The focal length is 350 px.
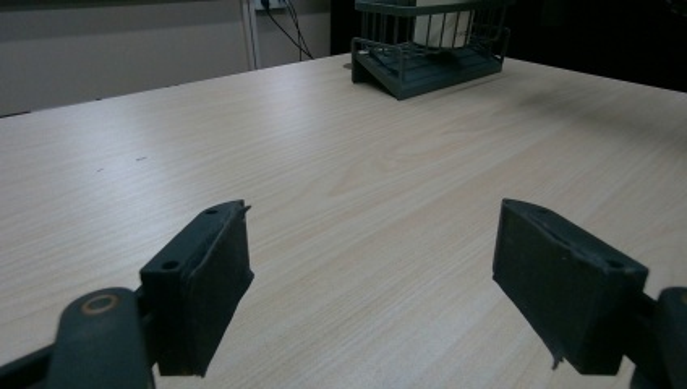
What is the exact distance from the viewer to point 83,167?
1.005 feet

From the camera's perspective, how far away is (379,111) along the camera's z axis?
16.84 inches

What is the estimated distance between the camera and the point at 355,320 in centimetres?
17.7

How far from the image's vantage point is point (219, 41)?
166.6 cm

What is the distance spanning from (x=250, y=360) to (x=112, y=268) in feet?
0.359

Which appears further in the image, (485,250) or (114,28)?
(114,28)

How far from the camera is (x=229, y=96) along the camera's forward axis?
1.555ft

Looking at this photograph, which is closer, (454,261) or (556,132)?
(454,261)

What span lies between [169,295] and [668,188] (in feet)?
1.209

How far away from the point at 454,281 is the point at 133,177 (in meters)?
0.265

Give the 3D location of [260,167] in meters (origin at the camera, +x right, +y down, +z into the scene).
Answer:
(-0.073, -0.024, 0.307)

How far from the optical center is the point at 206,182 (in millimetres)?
288

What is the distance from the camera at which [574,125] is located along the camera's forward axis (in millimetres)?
395

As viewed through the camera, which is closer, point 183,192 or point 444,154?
point 183,192

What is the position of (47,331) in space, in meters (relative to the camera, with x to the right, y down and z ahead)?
(-0.145, 0.067, 0.171)

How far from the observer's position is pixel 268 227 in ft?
0.784

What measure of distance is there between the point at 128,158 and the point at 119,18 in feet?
4.775

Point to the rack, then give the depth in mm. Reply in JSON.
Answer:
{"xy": [430, 49], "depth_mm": 515}
